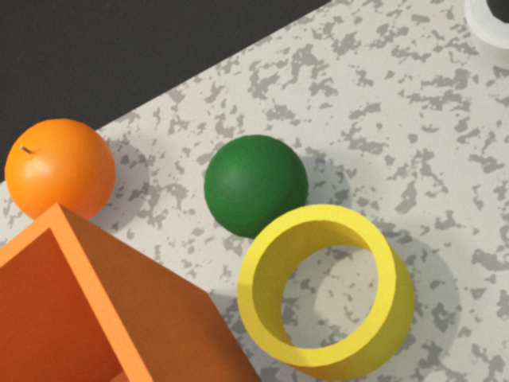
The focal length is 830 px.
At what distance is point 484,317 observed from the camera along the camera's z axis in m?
0.476

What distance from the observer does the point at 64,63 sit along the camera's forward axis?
5.078 ft

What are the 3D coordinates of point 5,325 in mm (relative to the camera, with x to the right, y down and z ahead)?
(-133, 72, 445)

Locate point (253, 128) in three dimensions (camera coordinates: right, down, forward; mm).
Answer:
(-1, -44, 586)

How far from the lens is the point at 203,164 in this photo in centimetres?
59.1

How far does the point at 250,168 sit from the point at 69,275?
0.411 ft

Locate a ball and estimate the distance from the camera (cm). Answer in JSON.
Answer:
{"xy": [254, 184], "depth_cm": 49.4}

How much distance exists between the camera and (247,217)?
1.643 ft

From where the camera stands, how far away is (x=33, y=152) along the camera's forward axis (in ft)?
1.843

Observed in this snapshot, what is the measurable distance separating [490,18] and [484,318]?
0.181 meters

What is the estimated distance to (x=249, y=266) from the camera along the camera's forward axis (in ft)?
1.615

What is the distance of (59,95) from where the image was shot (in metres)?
1.522

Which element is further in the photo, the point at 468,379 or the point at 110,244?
the point at 468,379

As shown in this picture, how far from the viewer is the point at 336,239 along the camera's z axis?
51.8 cm

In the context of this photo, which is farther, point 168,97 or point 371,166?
point 168,97

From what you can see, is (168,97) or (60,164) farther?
(168,97)

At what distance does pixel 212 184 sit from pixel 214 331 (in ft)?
0.292

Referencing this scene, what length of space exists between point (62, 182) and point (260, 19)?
2.971 ft
